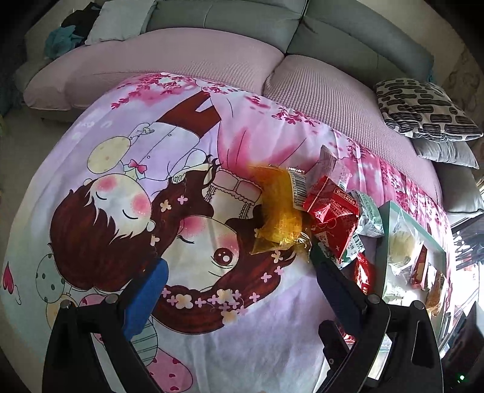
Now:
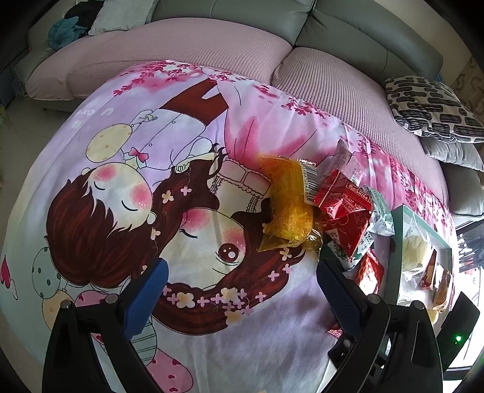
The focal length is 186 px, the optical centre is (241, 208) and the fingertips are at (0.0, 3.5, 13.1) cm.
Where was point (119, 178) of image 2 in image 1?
[119, 188]
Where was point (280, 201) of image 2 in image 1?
[270, 207]
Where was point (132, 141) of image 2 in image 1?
[131, 153]
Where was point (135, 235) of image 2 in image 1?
[136, 241]
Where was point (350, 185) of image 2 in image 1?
[338, 190]
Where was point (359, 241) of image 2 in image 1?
[346, 244]
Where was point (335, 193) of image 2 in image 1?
[323, 198]
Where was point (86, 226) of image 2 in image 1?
[89, 234]
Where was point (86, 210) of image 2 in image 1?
[89, 218]
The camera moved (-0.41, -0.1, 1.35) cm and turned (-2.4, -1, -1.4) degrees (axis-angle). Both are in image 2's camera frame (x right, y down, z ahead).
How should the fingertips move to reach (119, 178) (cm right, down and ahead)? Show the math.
Match in image 1: (119, 188)
Lens distortion: too large to triangulate
Depth by eye ~ 16.8 cm
Right of the camera ~ -13.2 cm
Down from the camera ~ -3.2 cm
Offset = (right, down, depth) - fingertips = (-13.2, -3.2, 16.8) - (0.0, 3.5, 13.1) = (-13.2, -6.7, 3.7) cm
Between the fingers? no
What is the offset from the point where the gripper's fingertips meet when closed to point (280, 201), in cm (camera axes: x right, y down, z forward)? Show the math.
Match in image 1: (270, 207)
Lens distortion: small
Without the rotation = (270, 207) rotated by (2.4, 1, 1.4) degrees = (273, 200)
Parallax in x = 273 - 280 = -7 px, too small to triangulate
Depth by eye ~ 17.6 cm
Right of the camera = (x - centre x) * depth / focal length = (280 - 241) * 17.6 / 186 = 3.7 cm
Down from the camera = (y - centre y) * depth / focal length = (201 - 208) * 17.6 / 186 = -0.7 cm
Offset = (right, down, depth) - fingertips = (3.7, -0.7, 17.6) - (0.0, 3.5, 13.1) = (3.7, -4.2, 4.5) cm
Between the fingers? no
